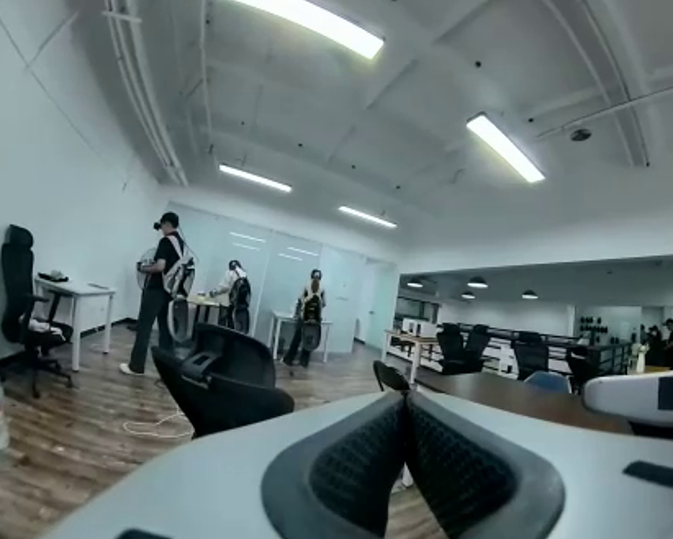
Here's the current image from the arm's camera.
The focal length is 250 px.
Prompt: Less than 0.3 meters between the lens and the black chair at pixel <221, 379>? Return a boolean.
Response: false

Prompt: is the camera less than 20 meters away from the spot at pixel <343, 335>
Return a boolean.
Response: true

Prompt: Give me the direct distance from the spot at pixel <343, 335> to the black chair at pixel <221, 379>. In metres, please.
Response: 5.84

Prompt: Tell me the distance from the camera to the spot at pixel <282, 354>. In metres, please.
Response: 5.19

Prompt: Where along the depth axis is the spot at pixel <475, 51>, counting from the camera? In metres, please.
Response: 1.99

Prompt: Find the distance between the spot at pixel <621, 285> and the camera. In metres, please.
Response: 3.19

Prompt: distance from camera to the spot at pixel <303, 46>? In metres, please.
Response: 2.74

